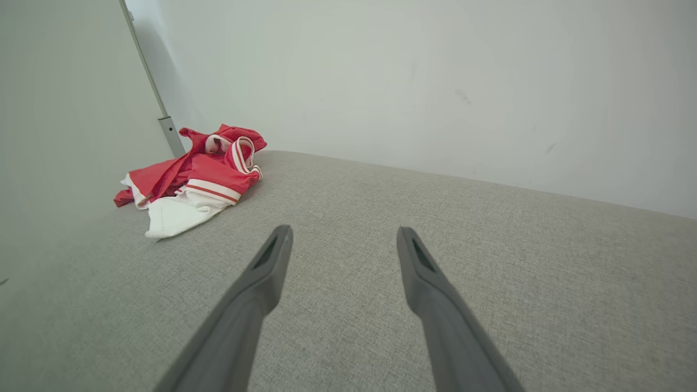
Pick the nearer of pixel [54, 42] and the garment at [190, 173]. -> the garment at [190, 173]
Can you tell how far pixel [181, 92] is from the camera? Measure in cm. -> 102.2 centimeters
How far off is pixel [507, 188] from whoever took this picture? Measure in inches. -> 13.2 inches
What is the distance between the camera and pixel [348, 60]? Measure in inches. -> 23.4 inches
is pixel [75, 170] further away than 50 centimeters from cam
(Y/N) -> Y
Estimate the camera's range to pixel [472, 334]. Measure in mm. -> 65 millimeters
